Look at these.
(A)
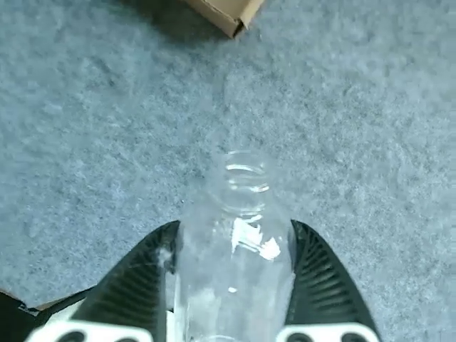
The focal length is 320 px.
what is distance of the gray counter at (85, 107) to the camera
The camera is 8.6 inches from the gray counter at (85, 107).
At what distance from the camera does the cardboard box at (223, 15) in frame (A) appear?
I'd estimate 7.2 inches.
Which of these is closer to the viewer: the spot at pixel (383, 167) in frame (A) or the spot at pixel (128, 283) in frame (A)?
Should be the spot at pixel (128, 283) in frame (A).
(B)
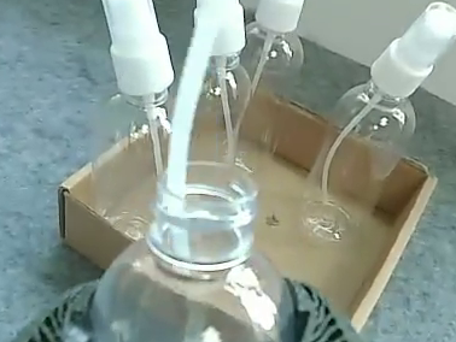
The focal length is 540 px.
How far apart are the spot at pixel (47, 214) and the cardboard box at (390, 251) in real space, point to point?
~7.2 inches
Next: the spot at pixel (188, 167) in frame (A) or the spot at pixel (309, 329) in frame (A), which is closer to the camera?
The spot at pixel (309, 329) in frame (A) is the nearer one.
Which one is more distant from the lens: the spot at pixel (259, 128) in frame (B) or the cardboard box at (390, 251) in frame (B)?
The spot at pixel (259, 128) in frame (B) is further.
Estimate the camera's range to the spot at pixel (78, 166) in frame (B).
The spot at pixel (78, 166) in frame (B) sits about 13.0 inches away.
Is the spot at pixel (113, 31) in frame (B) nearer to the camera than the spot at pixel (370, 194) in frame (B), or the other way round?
Going with the spot at pixel (113, 31) in frame (B).
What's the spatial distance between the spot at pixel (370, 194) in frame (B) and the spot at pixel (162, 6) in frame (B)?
I'd say 11.1 inches.
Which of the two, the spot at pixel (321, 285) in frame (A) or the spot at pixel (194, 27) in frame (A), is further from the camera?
The spot at pixel (194, 27) in frame (A) is farther.
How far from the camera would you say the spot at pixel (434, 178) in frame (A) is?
That's 10.2 inches.
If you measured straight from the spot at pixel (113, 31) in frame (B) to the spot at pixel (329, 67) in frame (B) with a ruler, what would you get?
They're about 12.1 inches apart.
